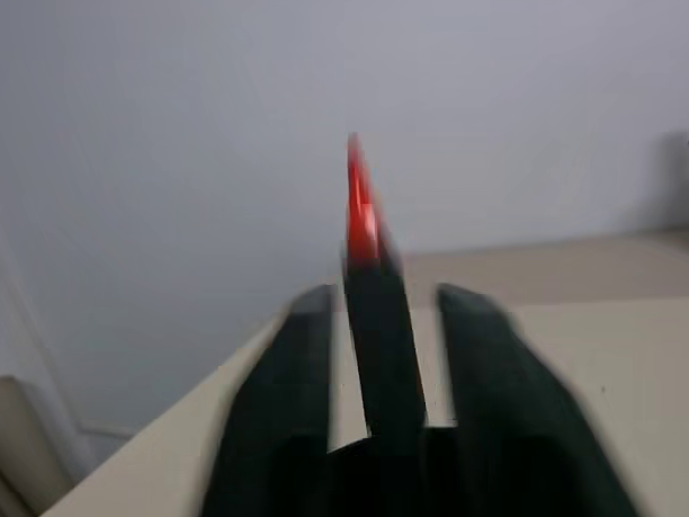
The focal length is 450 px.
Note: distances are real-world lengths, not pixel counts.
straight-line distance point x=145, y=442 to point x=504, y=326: 39.2 centimeters
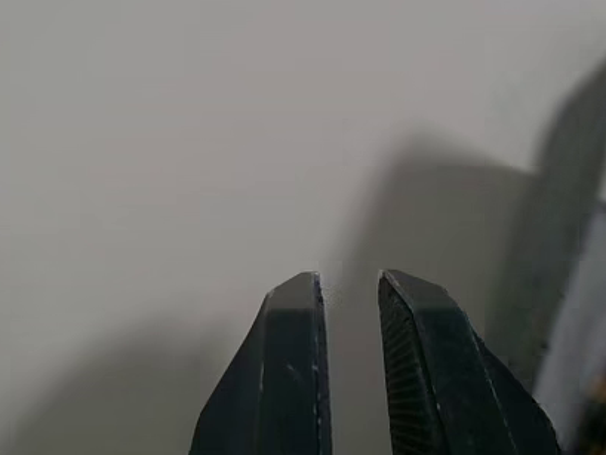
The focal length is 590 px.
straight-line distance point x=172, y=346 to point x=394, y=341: 6.1 centimeters
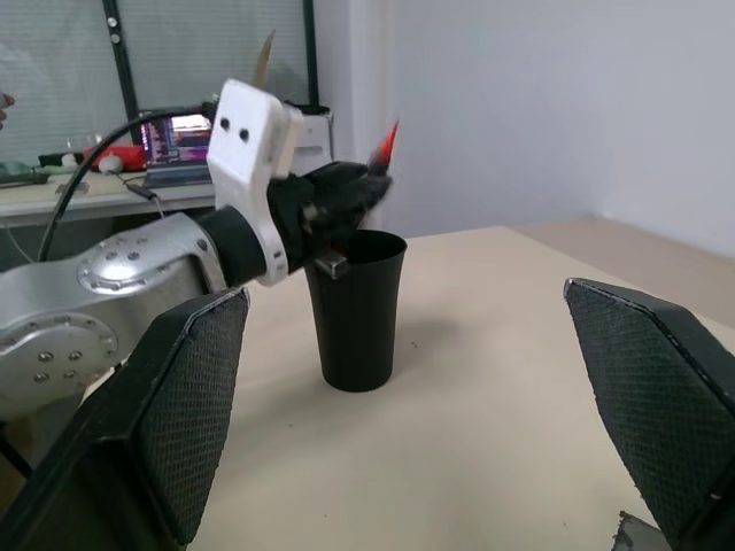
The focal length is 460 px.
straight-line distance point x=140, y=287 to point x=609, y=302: 19.7 centimeters
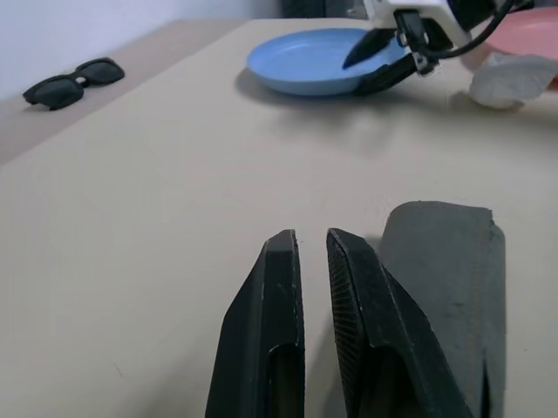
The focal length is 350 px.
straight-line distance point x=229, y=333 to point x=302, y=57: 44.7 centimeters
